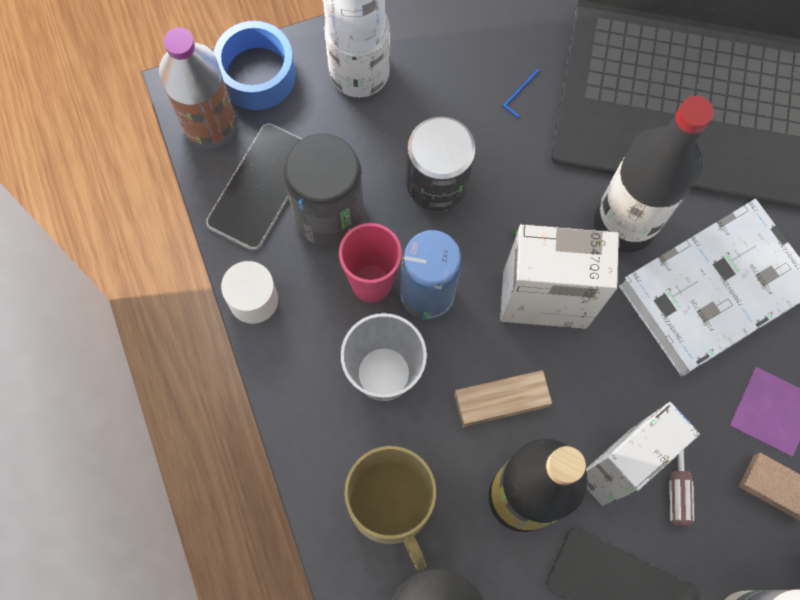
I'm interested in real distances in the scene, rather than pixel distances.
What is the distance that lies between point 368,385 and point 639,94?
485mm

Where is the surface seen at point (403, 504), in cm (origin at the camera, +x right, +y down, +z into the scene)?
(0.4, 22.4, 116.9)

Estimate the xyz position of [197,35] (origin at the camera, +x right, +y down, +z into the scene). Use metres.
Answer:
(-0.418, -0.546, 2.203)

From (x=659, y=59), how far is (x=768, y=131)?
0.517 ft

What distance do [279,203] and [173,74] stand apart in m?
0.204

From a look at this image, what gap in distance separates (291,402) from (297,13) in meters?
1.245

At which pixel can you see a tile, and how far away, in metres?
(770, 411), 1.204 metres

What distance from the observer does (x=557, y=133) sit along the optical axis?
4.206 ft

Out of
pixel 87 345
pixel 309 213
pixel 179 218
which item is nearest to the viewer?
pixel 309 213

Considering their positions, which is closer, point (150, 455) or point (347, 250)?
point (347, 250)

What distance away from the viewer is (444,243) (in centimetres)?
110.2

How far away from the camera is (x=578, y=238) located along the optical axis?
3.546ft

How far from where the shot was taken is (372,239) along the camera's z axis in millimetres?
1173

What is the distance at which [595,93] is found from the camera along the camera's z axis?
1.296 metres

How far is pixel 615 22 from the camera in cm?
132.2

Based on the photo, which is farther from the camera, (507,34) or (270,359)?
(507,34)

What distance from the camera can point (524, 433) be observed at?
3.925ft

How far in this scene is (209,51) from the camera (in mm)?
1153
